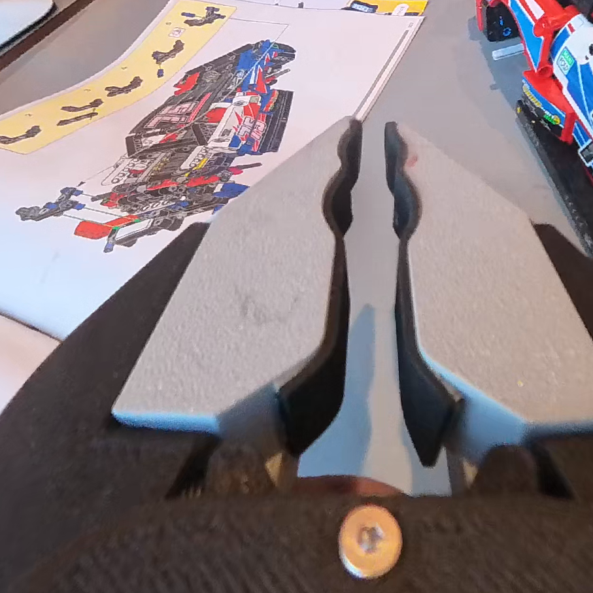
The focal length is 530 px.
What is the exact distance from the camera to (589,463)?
61 millimetres

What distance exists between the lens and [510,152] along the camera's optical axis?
8.58 inches

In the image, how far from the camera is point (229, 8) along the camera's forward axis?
344 millimetres

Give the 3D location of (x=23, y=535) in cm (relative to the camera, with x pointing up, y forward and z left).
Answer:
(-2.2, 6.5, 2.6)

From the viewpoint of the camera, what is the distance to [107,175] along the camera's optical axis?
0.241m

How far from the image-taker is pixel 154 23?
1.170 ft

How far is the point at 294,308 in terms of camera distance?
82mm

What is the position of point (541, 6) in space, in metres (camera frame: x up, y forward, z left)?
(0.122, 0.190, -0.104)

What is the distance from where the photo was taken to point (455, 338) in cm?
7.5

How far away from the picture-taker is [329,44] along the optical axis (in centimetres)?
29.6

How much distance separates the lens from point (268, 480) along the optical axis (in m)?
0.066
